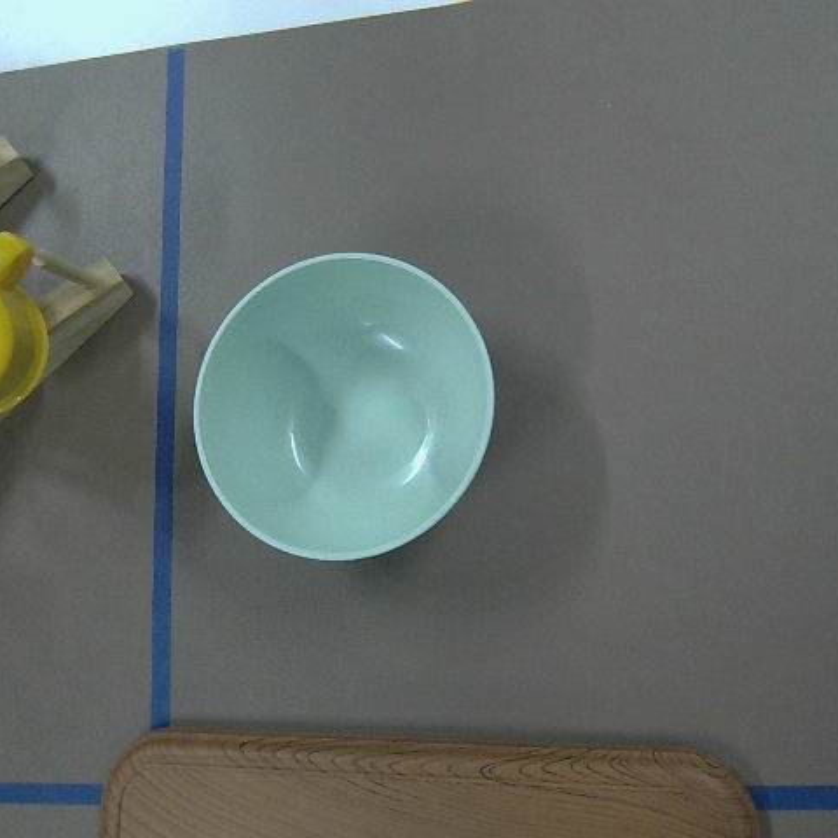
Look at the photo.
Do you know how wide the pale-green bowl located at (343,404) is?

13.5 centimeters

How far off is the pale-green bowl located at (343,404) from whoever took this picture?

40.3 centimeters

